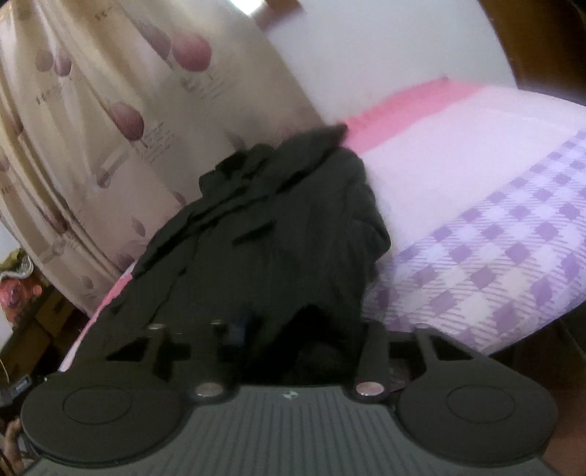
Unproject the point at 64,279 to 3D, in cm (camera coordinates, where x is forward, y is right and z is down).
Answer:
(103.4, -119.4, 16.7)

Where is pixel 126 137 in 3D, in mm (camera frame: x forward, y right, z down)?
(712, -546, -360)

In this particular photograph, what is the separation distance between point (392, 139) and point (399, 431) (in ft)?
1.297

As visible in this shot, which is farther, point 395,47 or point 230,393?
point 395,47

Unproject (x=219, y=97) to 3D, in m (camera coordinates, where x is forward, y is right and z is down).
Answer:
(0.641, -0.201, -0.408)

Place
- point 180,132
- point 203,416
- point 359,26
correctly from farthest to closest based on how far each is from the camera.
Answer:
point 180,132 → point 359,26 → point 203,416

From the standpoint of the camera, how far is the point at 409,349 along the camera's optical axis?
0.077m

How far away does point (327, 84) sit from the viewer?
0.602 metres

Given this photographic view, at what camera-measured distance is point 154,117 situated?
0.641 m

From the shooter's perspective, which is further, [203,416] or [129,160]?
[129,160]

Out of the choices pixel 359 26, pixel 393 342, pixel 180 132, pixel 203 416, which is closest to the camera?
pixel 203 416

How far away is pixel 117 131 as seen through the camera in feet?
2.290

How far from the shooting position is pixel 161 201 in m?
0.819

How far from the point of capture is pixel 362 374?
62 millimetres

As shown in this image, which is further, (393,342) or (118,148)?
(118,148)

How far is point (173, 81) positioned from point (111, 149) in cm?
32.0

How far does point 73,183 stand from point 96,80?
1.544 ft

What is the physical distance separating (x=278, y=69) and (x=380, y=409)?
28.88 inches

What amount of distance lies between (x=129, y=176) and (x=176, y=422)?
942mm

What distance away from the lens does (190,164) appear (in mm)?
742

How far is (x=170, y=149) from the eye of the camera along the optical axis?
0.712 metres

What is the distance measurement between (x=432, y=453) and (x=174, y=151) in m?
0.842

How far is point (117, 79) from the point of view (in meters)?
0.543
